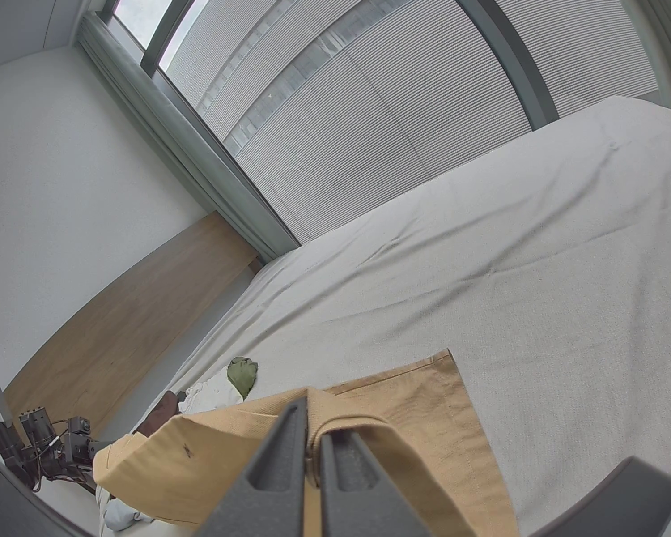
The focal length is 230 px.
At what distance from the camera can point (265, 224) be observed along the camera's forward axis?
1.264 m

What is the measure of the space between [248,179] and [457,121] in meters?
1.099

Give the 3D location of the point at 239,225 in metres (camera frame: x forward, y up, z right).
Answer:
(1.281, 0.258, -0.556)

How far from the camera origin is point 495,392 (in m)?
0.186

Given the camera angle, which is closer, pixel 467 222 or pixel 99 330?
pixel 467 222

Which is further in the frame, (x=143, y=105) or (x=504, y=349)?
(x=143, y=105)

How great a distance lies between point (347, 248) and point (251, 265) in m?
0.836

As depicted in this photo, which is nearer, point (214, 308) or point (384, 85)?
point (384, 85)

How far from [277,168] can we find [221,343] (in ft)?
3.016

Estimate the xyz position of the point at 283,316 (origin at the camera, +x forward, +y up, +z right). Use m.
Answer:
(0.606, -0.129, -0.140)

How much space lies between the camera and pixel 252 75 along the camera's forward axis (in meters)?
0.911

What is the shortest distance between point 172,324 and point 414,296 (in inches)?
40.14

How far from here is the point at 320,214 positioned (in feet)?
4.076

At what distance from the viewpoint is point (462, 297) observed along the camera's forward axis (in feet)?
1.025

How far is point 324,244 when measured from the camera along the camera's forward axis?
1.004 metres

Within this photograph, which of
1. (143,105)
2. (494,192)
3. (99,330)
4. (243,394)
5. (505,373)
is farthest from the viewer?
(143,105)

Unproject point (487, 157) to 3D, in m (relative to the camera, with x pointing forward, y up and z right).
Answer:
(0.690, 0.383, 0.529)

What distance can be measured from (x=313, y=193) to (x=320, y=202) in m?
0.062

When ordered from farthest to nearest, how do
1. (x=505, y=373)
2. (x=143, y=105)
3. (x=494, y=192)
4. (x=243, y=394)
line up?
(x=143, y=105), (x=494, y=192), (x=243, y=394), (x=505, y=373)

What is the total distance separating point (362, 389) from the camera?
0.931 ft

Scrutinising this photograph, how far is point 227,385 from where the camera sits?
1.377ft

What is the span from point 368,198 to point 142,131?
1455 millimetres

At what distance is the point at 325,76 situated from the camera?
85.3cm
